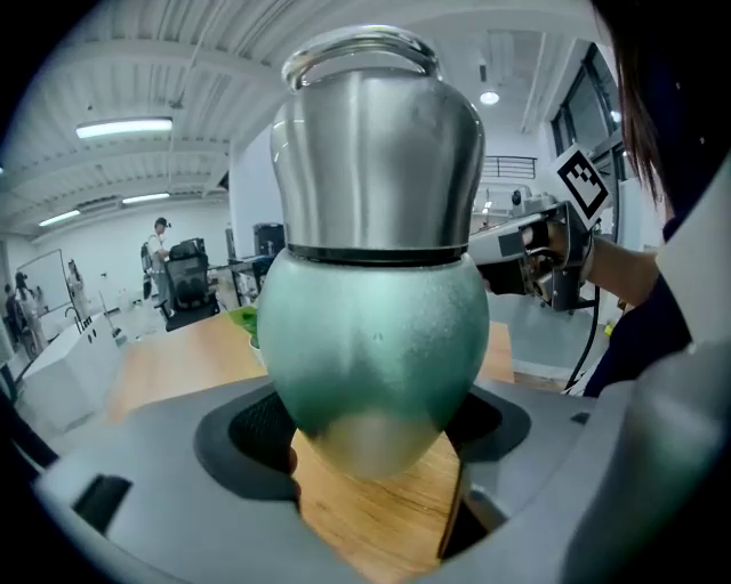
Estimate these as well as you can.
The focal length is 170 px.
<question>Tell me the distance from the viewpoint to pixel (230, 340).</question>
<answer>roughly 0.454 m</answer>
<question>Tell me the distance from the viewpoint to pixel (347, 331).</question>
<answer>roughly 0.048 m</answer>
<question>Tell me the distance from the viewpoint to pixel (515, 230).</question>
<answer>roughly 0.118 m</answer>
<question>Tell me the distance from the viewpoint to pixel (216, 309).</question>
<answer>roughly 1.523 m</answer>
<question>Tell me the distance from the viewpoint to pixel (243, 210).</question>
<answer>roughly 2.544 m</answer>
<question>Tell me the distance from the viewpoint to pixel (254, 346).</question>
<answer>roughly 0.292 m</answer>
<question>How far would I have to move to get from pixel (230, 340) to pixel (224, 371) in a straight line?</question>
<answer>roughly 0.158 m</answer>
